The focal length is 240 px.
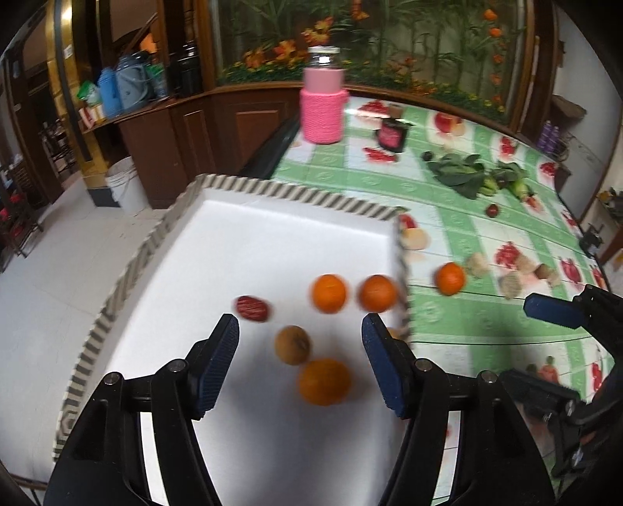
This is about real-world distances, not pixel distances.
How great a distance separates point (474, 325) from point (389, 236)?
5.21 inches

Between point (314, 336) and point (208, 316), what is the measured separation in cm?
8.6

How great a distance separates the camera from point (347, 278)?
21.4 centimetres

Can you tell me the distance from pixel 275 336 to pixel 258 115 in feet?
4.15

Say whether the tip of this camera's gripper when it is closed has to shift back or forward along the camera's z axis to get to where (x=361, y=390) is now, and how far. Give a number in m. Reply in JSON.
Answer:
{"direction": "forward", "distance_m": 0.019}

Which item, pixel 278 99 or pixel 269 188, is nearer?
pixel 269 188

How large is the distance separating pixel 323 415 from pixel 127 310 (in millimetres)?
176

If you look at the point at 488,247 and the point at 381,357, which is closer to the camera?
the point at 381,357

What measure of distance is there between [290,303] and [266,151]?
0.961ft

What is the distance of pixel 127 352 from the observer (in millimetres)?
147

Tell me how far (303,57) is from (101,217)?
6.140 feet

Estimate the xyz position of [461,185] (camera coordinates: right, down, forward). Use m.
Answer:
(0.267, -0.116, 0.320)

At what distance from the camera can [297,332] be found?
16.1cm

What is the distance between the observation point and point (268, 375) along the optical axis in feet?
0.51

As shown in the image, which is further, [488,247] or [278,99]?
[278,99]

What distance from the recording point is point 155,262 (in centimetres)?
19.5

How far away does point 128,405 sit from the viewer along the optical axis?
0.06 m

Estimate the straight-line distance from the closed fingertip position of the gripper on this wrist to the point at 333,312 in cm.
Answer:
6.1

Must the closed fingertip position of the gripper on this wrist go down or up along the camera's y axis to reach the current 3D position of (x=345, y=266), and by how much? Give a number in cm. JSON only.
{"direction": "up", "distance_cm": 2.4}

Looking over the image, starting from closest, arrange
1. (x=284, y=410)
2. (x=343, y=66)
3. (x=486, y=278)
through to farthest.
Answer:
(x=284, y=410) → (x=486, y=278) → (x=343, y=66)

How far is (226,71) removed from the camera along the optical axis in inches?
38.64

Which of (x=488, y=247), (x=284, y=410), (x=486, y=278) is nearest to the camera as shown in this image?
(x=284, y=410)

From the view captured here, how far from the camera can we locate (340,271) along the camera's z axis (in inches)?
8.60

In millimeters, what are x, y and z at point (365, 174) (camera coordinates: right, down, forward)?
(98, -122, 341)

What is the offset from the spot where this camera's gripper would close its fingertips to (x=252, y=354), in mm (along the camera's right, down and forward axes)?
(-35, 39, 35)

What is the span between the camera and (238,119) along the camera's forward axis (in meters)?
1.15

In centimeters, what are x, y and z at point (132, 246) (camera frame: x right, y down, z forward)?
(-104.8, -5.7, 124.5)
